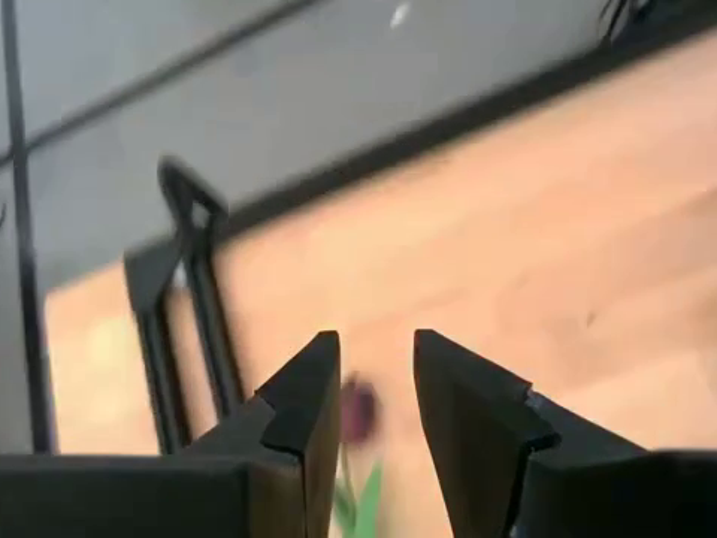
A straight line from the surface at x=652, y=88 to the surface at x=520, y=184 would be 124 mm long.
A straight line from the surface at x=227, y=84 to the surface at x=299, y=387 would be 1715 mm long.
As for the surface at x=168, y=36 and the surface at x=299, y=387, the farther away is the surface at x=168, y=36.
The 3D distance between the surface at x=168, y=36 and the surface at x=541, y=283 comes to 1852 mm.
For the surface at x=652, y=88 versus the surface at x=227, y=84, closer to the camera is the surface at x=652, y=88.
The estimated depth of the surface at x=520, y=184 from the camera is 388 mm.
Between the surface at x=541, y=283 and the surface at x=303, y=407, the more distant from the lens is the surface at x=541, y=283.
